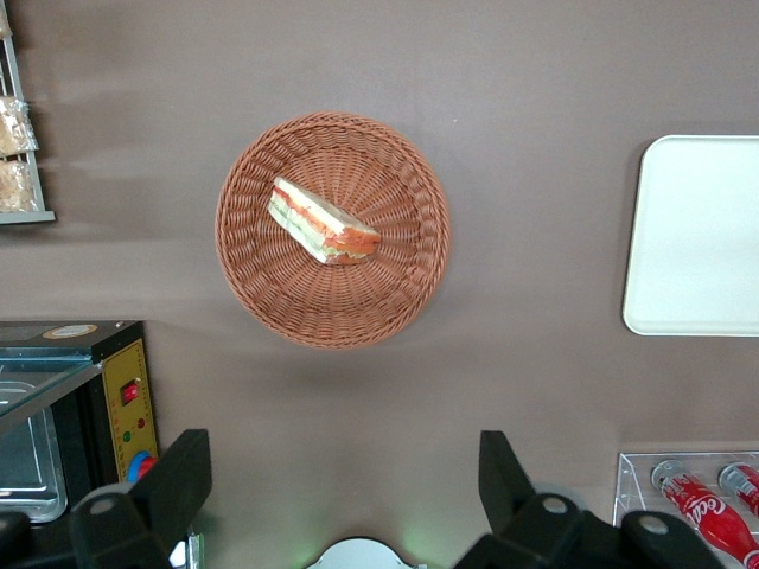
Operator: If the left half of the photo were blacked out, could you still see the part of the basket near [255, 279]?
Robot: No
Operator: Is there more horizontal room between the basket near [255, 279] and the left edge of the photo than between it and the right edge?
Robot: No
